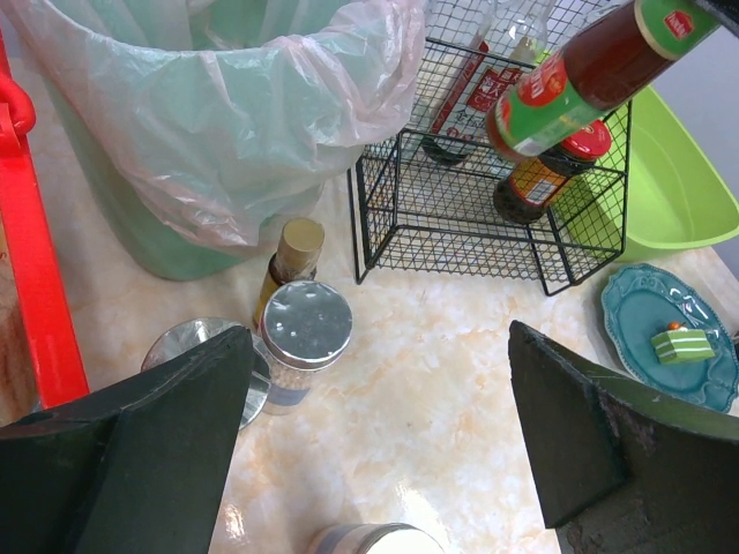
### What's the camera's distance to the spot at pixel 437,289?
around 0.510 metres

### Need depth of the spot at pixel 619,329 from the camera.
around 0.553 metres

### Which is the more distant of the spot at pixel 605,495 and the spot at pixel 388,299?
the spot at pixel 388,299

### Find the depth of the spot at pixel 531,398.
around 0.124 metres

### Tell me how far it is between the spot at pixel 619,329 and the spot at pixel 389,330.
around 0.299 metres

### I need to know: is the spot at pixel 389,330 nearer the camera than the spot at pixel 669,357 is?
yep

